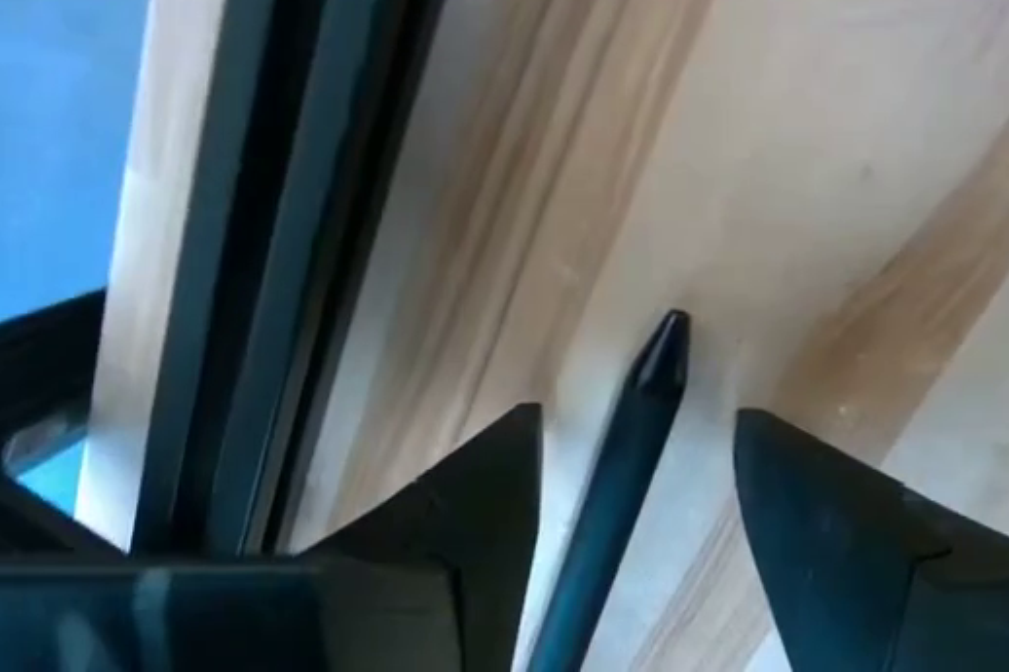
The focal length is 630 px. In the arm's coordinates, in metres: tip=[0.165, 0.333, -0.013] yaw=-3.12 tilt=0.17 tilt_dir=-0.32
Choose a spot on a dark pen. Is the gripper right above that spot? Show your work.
Dark pen: pixel (628, 439)
Where the gripper would land: (651, 436)
Error right in the picture: about -0.004 m
Error up in the picture: about -0.001 m
Picture right, in the arm's axes = (cos(yaw), sin(yaw)) = (cos(-3.12), sin(-3.12)) = (-1.000, -0.022)
Picture up, in the arm's axes = (-sin(yaw), cos(yaw)) = (0.022, -1.000)
Move = error right * picture right + error up * picture up = -0.004 * (-1.000, -0.022) + (-0.001) * (0.022, -1.000) = (0.004, 0.001) m
New position = tip + move = (0.165, 0.333) + (0.004, 0.001) = (0.169, 0.334) m
Length of the move = sqrt(0.004^2 + 0.001^2) = 0.004 m
Lined up (within 0.02 m)? 0.004 < 0.02, so yes
